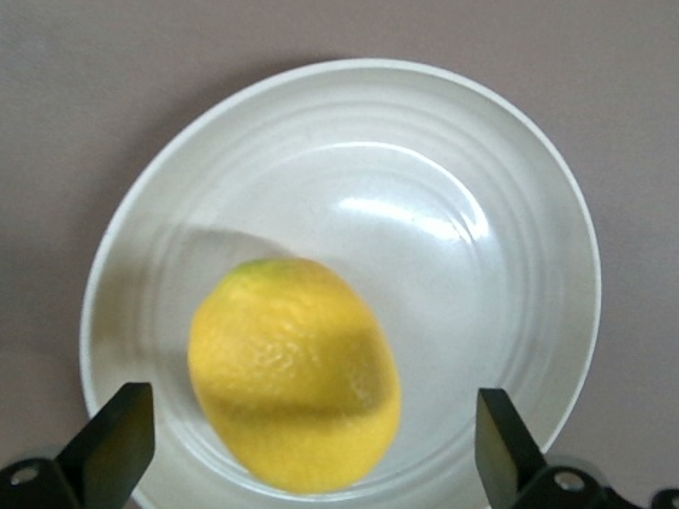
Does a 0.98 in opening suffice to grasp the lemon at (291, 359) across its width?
No.
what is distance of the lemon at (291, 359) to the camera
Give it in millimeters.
Roughly 158 mm.
